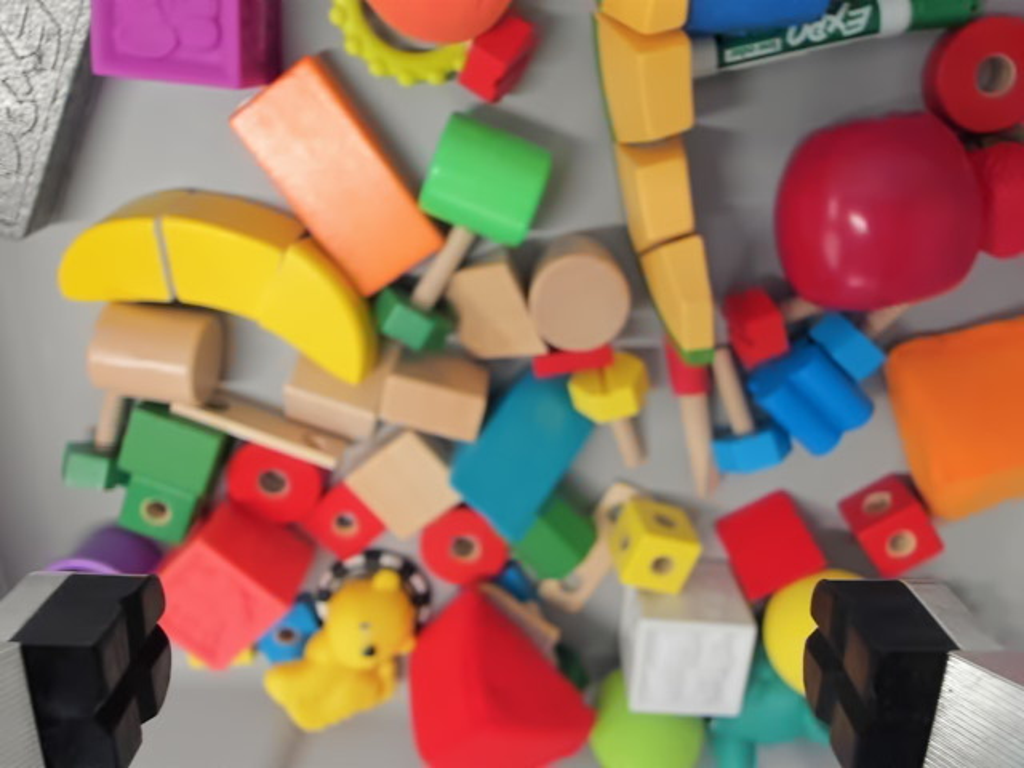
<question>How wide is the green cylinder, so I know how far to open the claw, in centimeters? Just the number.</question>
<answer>4.5</answer>
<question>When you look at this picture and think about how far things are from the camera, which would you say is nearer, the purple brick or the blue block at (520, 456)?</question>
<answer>purple brick</answer>
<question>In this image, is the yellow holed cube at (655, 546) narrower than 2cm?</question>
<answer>no</answer>
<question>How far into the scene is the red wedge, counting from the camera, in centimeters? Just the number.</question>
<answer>38.0</answer>
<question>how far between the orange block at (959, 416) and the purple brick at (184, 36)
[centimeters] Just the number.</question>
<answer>35.5</answer>
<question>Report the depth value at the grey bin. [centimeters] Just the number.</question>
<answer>35.7</answer>
